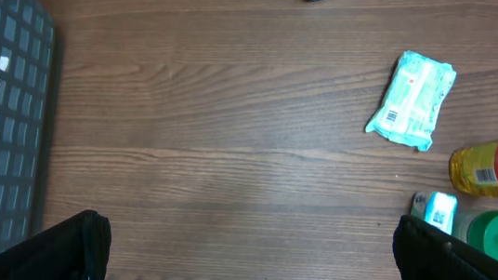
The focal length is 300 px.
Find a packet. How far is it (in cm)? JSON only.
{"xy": [412, 100], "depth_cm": 38.8}
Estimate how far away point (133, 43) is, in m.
0.454
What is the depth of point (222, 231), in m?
0.386
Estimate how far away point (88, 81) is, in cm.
44.2
